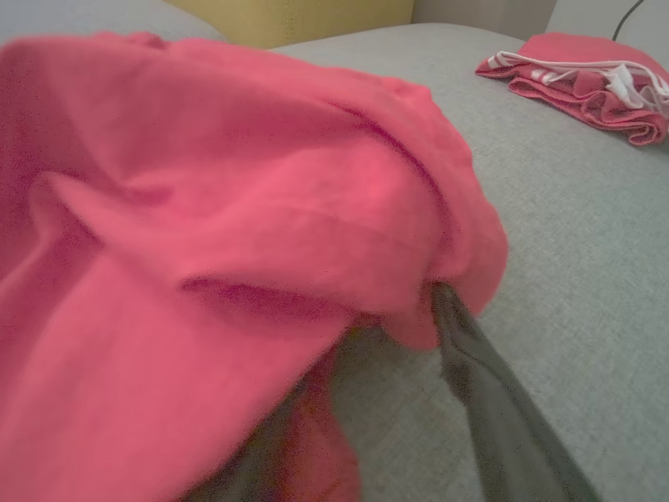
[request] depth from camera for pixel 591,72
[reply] About 25.5cm from the camera.
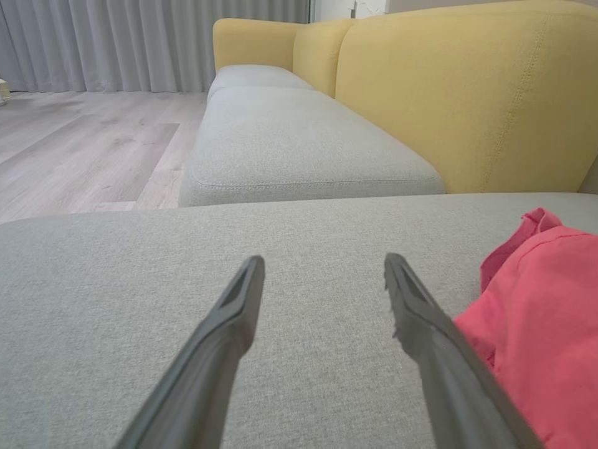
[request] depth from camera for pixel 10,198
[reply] About 120.6cm from the camera.
